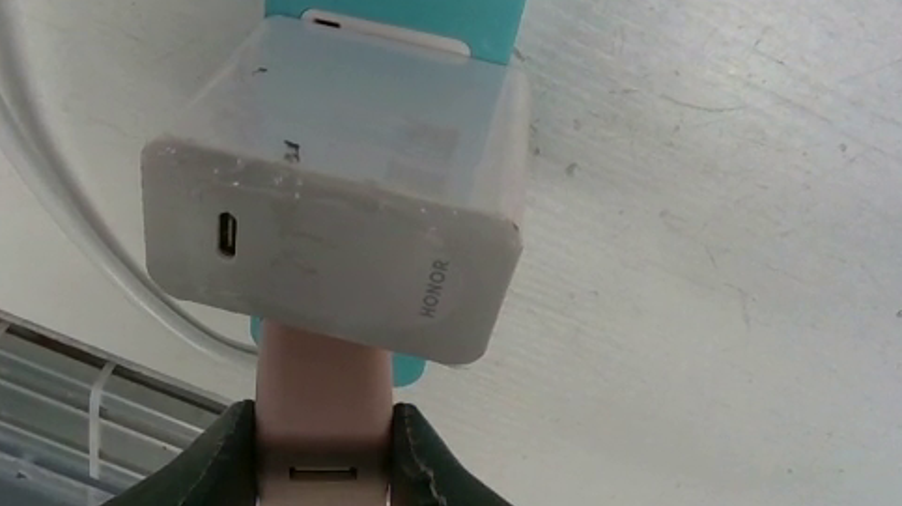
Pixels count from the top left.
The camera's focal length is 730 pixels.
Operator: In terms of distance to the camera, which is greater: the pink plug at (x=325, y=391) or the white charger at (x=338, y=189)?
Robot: The pink plug.
